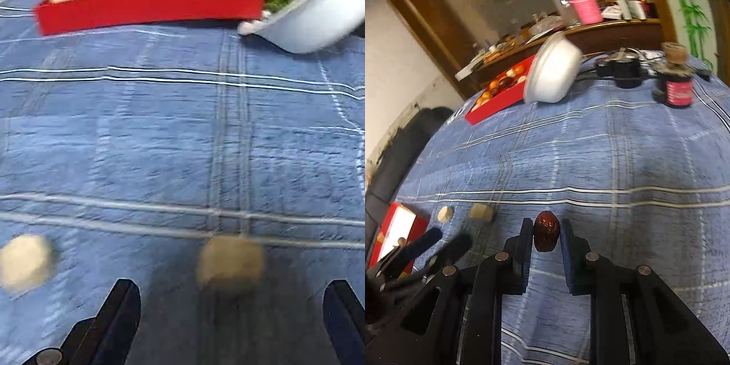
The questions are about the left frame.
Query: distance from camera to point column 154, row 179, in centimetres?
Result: It's roughly 19.4 centimetres from the lens.
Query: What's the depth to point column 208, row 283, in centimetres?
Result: It's roughly 14.7 centimetres from the lens.
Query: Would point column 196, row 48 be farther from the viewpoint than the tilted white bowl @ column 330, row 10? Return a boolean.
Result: true
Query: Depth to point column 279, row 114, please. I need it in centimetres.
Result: Somewhere near 23.2 centimetres.
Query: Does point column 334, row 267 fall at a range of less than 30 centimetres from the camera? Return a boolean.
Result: true
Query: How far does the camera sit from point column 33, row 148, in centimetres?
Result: Approximately 21.2 centimetres.
